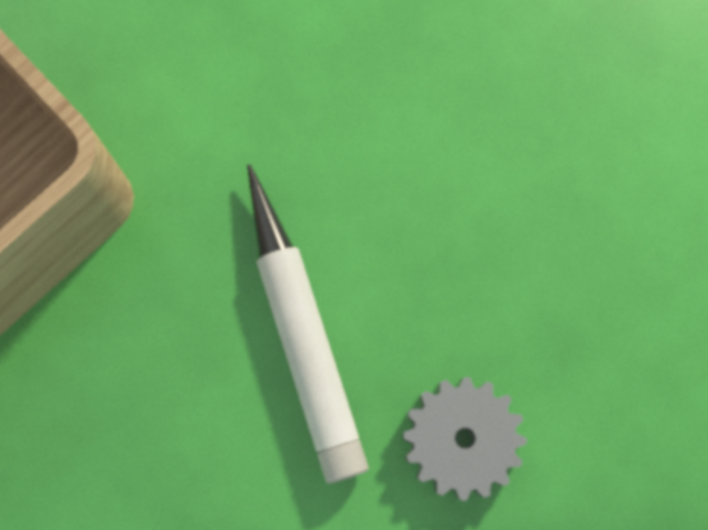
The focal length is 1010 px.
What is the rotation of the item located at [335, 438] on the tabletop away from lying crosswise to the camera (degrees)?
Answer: 72
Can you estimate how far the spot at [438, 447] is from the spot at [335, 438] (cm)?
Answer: 4
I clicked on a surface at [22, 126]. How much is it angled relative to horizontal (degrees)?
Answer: 0
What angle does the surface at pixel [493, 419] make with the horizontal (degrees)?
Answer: 0
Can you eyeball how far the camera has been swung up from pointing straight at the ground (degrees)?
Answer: 11
